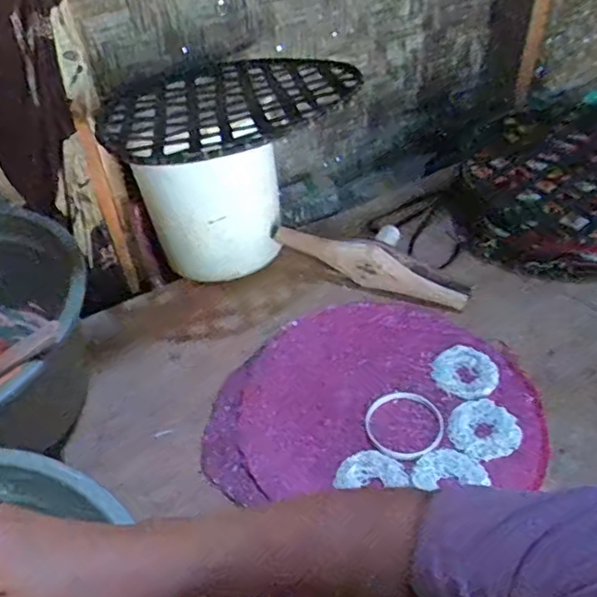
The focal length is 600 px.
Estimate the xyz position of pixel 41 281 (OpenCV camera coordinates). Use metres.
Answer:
(-0.372, -0.025, 0.867)

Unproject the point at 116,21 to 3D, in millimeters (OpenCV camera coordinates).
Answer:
(-261, -399, 863)

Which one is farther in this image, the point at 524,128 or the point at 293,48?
the point at 524,128

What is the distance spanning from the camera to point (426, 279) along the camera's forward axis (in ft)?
2.817

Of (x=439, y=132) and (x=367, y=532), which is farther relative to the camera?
(x=439, y=132)

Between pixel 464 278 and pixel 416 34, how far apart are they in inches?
18.95

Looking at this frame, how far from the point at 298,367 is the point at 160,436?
19.3cm

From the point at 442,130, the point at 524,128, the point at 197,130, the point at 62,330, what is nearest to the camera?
the point at 62,330

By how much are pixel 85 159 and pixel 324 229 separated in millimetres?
454

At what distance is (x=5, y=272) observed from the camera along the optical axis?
858 millimetres

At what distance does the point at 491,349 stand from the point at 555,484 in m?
0.195

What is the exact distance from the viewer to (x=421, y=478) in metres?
0.664

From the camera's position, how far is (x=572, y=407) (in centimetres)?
71.7

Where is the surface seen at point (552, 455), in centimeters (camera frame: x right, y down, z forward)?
(28.6, 17.6, 67.5)

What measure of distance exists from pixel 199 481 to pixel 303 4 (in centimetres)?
75.6

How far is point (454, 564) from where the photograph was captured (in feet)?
1.154

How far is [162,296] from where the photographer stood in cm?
94.4

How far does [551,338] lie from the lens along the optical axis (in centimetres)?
79.6

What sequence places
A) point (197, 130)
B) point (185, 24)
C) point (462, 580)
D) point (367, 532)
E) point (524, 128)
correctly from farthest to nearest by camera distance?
point (524, 128), point (185, 24), point (197, 130), point (367, 532), point (462, 580)

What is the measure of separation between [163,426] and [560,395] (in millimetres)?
491

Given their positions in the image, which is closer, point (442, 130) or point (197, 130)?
point (197, 130)

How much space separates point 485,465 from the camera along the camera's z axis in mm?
666

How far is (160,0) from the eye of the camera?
87.3 cm
